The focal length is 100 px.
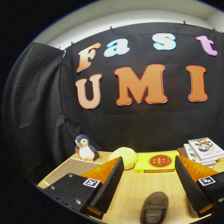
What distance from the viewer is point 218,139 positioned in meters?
0.434

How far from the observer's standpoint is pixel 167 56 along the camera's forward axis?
0.541 metres

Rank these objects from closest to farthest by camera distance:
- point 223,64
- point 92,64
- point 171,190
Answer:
point 171,190 < point 223,64 < point 92,64

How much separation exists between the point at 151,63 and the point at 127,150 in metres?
0.661

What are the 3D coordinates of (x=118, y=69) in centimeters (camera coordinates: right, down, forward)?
(2.2, -35.7, 70.8)

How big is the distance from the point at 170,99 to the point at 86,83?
2.329 ft

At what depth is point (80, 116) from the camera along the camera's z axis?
0.970 metres

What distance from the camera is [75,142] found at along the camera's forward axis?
1.067 meters

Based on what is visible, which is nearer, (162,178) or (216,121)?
(162,178)

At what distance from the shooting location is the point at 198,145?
0.384 metres

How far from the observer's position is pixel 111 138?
0.822 metres

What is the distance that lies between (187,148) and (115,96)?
0.631 meters

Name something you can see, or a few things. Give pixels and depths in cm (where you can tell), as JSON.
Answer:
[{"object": "wooden counter", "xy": [133, 193]}, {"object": "pale yellow round plush", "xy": [124, 157]}, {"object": "flat yellow box", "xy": [157, 162], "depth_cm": 43.8}, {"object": "penguin toy", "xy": [85, 148], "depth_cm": 64.8}, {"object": "grey mat", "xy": [71, 166]}]

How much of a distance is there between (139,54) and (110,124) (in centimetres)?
64.4

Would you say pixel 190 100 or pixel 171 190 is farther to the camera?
pixel 190 100

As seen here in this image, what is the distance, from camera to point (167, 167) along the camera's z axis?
37.6 centimetres

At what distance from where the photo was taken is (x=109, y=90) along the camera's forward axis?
2.509 feet

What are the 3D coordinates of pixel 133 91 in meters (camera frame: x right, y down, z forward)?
(0.143, -0.160, 0.674)
